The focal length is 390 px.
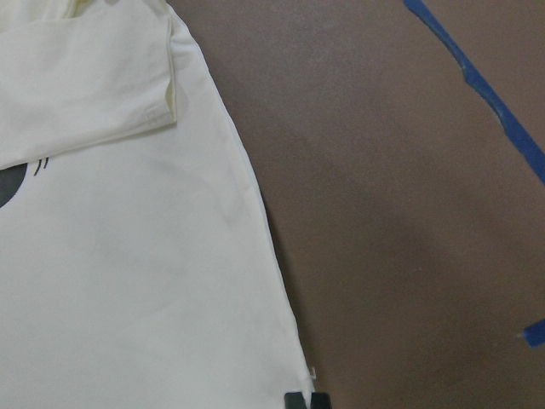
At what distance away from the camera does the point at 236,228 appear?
259 mm

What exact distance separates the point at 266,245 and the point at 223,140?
0.083m

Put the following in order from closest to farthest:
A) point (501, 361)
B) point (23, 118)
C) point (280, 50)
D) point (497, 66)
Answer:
point (501, 361) → point (497, 66) → point (280, 50) → point (23, 118)

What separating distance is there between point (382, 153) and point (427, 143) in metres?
0.027

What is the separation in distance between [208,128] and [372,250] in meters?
0.142

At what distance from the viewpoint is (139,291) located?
270mm

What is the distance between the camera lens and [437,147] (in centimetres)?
23.9

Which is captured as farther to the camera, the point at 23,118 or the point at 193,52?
the point at 23,118

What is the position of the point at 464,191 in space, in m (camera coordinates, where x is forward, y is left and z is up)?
(0.229, -0.111, 0.007)

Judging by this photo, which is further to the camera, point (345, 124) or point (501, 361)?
point (345, 124)

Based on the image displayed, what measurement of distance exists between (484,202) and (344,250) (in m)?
0.084

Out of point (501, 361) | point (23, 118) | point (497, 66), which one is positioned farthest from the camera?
point (23, 118)

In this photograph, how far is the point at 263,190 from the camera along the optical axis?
0.863ft

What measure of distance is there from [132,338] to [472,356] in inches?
8.18

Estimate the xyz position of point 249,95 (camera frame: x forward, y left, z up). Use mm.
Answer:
(282, 18, 77)

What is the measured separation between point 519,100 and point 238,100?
178mm

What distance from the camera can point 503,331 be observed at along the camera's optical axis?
20.9 centimetres

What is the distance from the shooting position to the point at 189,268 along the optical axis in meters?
0.264

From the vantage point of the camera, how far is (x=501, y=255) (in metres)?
0.217

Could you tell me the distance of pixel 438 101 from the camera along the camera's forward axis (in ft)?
0.802

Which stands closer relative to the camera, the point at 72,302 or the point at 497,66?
the point at 497,66

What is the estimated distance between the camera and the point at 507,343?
207 millimetres

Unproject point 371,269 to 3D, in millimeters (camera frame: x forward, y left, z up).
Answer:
(234, -58, -39)
